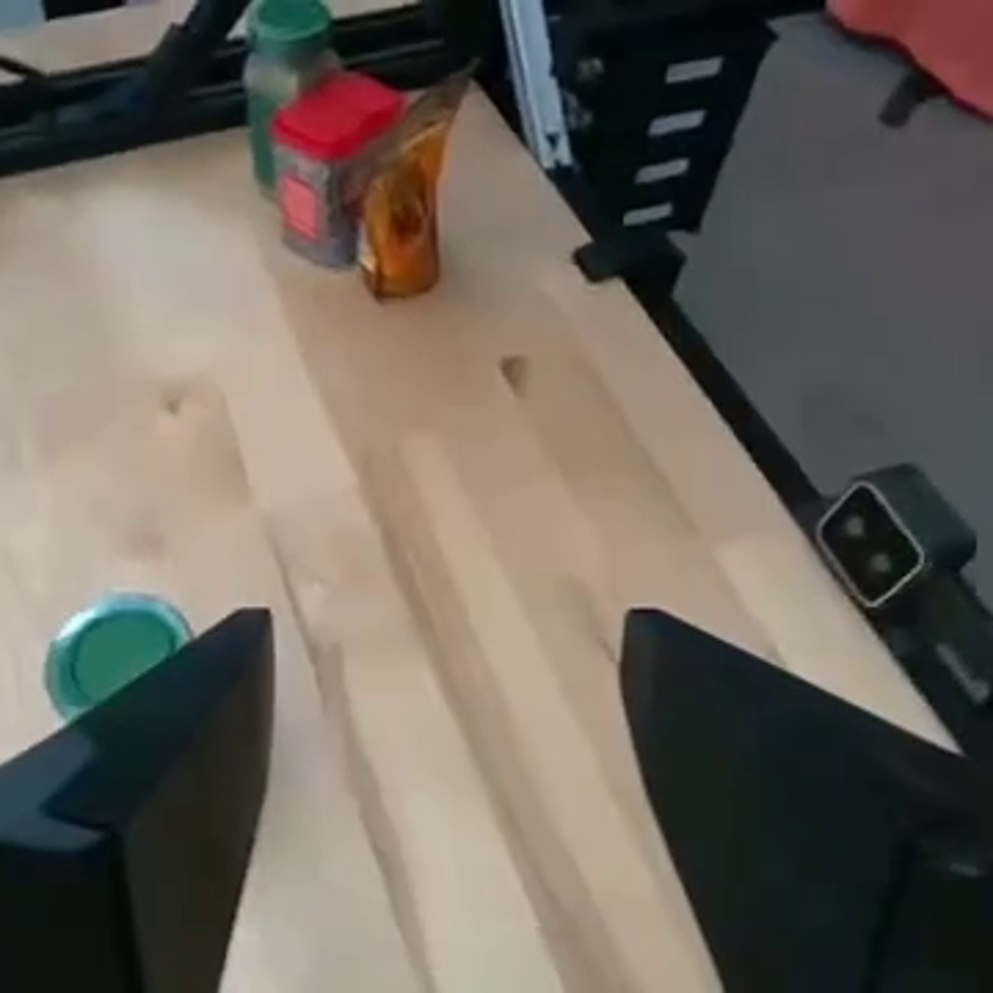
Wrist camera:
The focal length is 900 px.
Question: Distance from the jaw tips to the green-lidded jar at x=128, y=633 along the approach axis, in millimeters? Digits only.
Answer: 141

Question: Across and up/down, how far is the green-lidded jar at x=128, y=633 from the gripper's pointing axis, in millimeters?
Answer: 81 to the left, then 71 down

